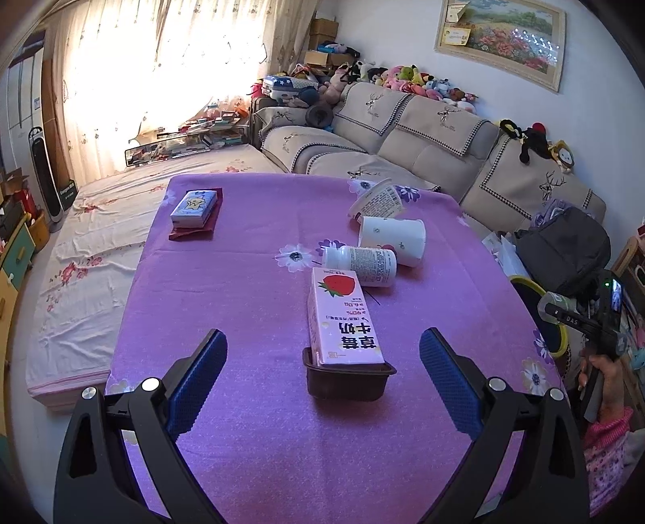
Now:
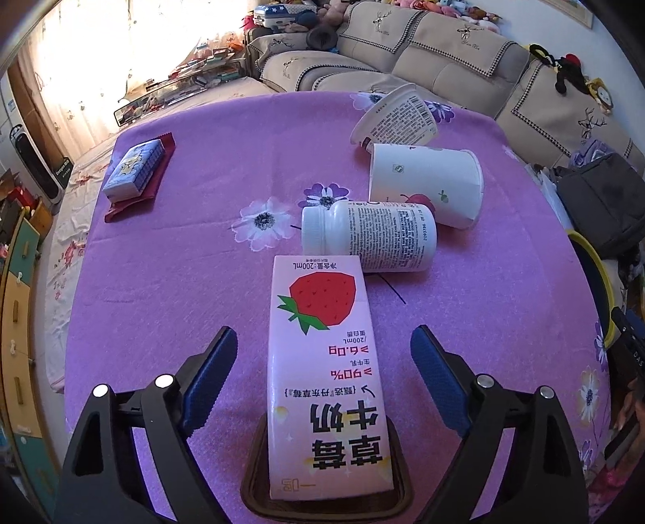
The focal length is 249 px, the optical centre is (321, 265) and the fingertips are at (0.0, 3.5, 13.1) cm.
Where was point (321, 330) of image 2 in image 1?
[340, 296]
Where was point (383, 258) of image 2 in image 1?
[367, 274]
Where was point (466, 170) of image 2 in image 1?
[417, 231]
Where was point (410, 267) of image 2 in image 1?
[382, 281]
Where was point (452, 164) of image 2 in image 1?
[408, 228]
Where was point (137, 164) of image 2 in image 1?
[202, 204]
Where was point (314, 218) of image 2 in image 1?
[331, 252]
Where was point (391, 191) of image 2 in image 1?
[372, 242]
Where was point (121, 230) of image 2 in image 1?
[186, 247]
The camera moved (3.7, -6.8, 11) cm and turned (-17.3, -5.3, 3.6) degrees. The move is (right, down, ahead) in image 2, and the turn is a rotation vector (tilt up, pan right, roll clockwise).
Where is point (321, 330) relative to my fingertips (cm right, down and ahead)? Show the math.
In image 1: (340, 296)
Lens distortion: small
Corrected for the turn = (340, 296) rotated by (17.3, 5.3, -3.6) degrees = (363, 218)
Disparity in y = 218 - 330 = -112 px
Pixels from centre = 218 - 265 = -47 px
Depth = (focal length × move down - pixels from centre × move ahead) / disparity = (249 × (-6.8) - (-47) × 11) / (-112) = (-1693.2 - (-517)) / (-112) = -1176.2 / (-112) = 10.5 cm
Right of the camera = (x - centre x) × depth / focal length = (321 - 321) × 10.5 / 249 = 0.0 cm
Down from the camera = (y - centre y) × depth / focal length = (330 - 265) × 10.5 / 249 = 2.7 cm
Offset = (right, down, depth) - fingertips = (0.0, 2.7, 10.5) - (0.0, 3.5, 13.1) = (0.0, -0.8, -2.6) cm
If I closed now, would that point be between the fingertips? maybe
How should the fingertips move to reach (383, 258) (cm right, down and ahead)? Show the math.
In image 1: (367, 274)
Lens distortion: small
Corrected for the turn = (367, 274) rotated by (17.3, 5.3, -3.6) degrees = (392, 193)
Disparity in y = 193 - 258 = -65 px
Pixels from centre = 193 - 265 = -72 px
Depth = (focal length × move down - pixels from centre × move ahead) / disparity = (249 × (-6.8) - (-72) × 11) / (-65) = (-1693.2 - (-792)) / (-65) = -901.2 / (-65) = 13.9 cm
Right of the camera = (x - centre x) × depth / focal length = (383 - 321) × 13.9 / 249 = 3.5 cm
Down from the camera = (y - centre y) × depth / focal length = (258 - 265) × 13.9 / 249 = -0.4 cm
Offset = (right, down, depth) - fingertips = (3.5, -0.4, 13.9) - (0.0, 3.5, 13.1) = (3.5, -3.9, 0.8) cm
If I closed now, would that point be between the fingertips? no
